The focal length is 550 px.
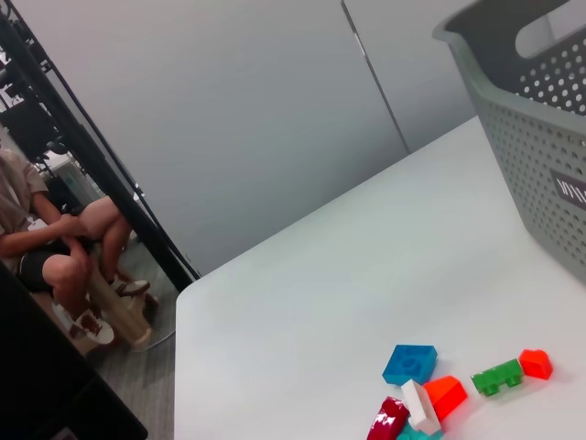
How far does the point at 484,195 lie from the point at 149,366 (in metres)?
1.785

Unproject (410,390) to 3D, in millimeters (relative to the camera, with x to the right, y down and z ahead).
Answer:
(69, 104, 345)

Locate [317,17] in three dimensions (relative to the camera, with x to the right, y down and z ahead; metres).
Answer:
(0.025, -0.272, 0.739)

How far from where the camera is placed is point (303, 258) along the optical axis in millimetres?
637

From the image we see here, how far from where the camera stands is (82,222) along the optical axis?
2.095m

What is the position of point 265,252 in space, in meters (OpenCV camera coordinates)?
(-0.041, 0.037, 0.697)

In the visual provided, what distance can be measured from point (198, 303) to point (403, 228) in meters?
0.263

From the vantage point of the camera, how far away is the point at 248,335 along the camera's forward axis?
1.823 ft

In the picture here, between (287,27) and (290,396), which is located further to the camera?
(287,27)

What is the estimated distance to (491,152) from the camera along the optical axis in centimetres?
62.4

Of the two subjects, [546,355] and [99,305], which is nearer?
[546,355]

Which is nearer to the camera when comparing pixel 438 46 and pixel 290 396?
pixel 290 396

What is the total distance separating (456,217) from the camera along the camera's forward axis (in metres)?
0.549

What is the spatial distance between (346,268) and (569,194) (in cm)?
27.1

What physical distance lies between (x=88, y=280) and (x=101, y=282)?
0.176 feet

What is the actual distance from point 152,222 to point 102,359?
146.4cm

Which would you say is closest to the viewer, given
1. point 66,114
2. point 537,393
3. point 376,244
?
point 537,393

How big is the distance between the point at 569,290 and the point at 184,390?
34.7 centimetres

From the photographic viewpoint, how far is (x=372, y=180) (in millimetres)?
722

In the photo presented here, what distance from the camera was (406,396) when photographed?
34.5 cm

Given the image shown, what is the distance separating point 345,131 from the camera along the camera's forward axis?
0.806 meters

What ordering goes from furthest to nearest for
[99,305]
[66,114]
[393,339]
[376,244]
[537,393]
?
1. [99,305]
2. [66,114]
3. [376,244]
4. [393,339]
5. [537,393]

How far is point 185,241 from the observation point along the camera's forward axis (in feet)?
2.834
